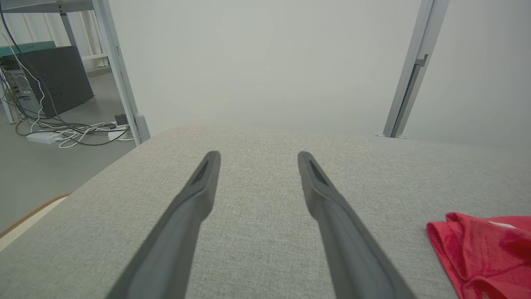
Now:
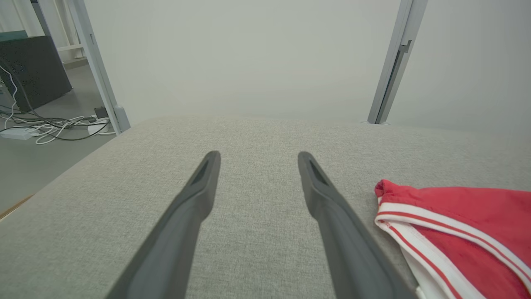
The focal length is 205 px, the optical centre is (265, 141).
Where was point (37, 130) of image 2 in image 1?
[61, 135]
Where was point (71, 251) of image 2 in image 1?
[104, 253]
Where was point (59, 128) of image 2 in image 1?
[81, 133]
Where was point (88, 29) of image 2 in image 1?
[114, 42]
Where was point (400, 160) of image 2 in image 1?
[418, 175]
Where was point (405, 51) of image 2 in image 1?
[421, 65]
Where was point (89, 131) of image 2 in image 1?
[109, 137]
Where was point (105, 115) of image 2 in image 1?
[125, 122]
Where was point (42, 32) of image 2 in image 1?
[69, 43]
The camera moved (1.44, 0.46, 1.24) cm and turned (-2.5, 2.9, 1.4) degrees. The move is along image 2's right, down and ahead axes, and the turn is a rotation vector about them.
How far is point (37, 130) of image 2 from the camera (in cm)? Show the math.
Same point in image 1: (61, 135)
Lens distortion: too large to triangulate
Depth by eye ≈ 123.4 cm
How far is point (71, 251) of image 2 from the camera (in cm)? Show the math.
Same point in image 1: (104, 253)
Lens distortion: too large to triangulate
Depth by eye ≈ 18.3 cm
